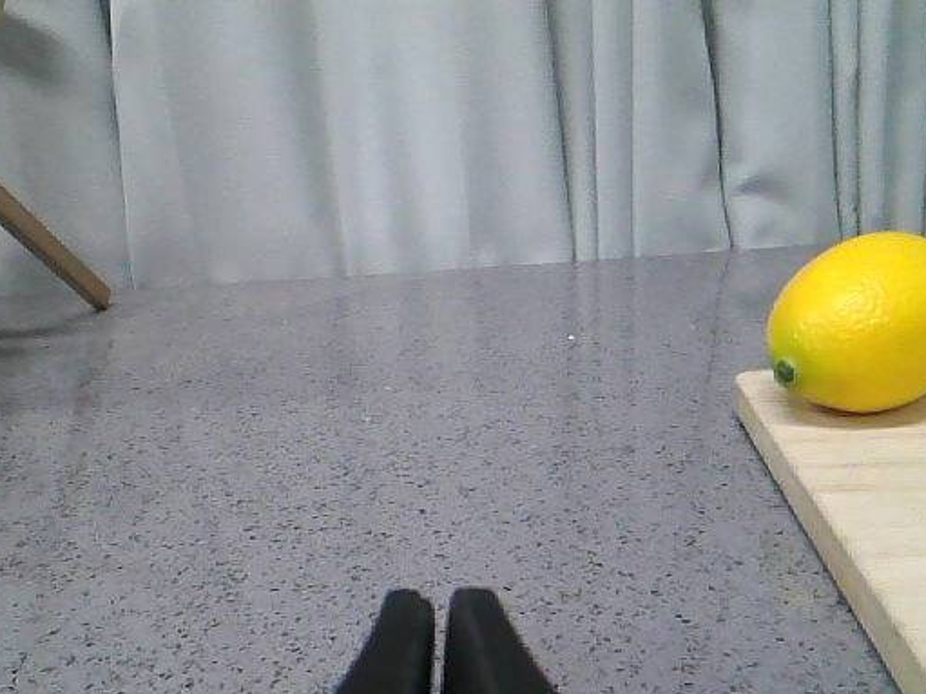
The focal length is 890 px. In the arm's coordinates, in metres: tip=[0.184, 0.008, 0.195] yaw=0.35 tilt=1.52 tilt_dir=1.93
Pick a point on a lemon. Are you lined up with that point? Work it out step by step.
Lemon: pixel (877, 321)
Going straight down, the gripper lands: below the image
Offset right in the image ≈ 0.157 m
Offset up in the image ≈ 0.212 m
Image right, in the arm's axes = (cos(yaw), sin(yaw)) = (cos(0.35), sin(0.35)) = (0.939, 0.343)
Image up, in the arm's axes = (-sin(yaw), cos(yaw)) = (-0.343, 0.939)
Move = offset right × image right + offset up × image up = 0.157 × (0.939, 0.343) + 0.212 × (-0.343, 0.939) = (0.075, 0.253) m
Goal = tip + move = (0.184, 0.008) + (0.075, 0.253) = (0.259, 0.261) m
Length of the move = √(0.075² + 0.253²) = 0.264 m
Lined up (within 0.02 m)? 0.264 ≥ 0.02, so no
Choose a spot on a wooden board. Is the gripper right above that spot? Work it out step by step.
Wooden board: pixel (905, 497)
Going straight down, the gripper lands: below the image
Offset right in the image ≈ 0.148 m
Offset up in the image ≈ 0.161 m
Image right, in the arm's axes = (cos(yaw), sin(yaw)) = (cos(0.35), sin(0.35)) = (0.939, 0.343)
Image up, in the arm's axes = (-sin(yaw), cos(yaw)) = (-0.343, 0.939)
Move = offset right × image right + offset up × image up = 0.148 × (0.939, 0.343) + 0.161 × (-0.343, 0.939) = (0.084, 0.202) m
Goal = tip + move = (0.184, 0.008) + (0.084, 0.202) = (0.268, 0.210) m
Length of the move = √(0.084² + 0.202²) = 0.219 m
Lined up (within 0.02 m)? 0.219 ≥ 0.02, so no
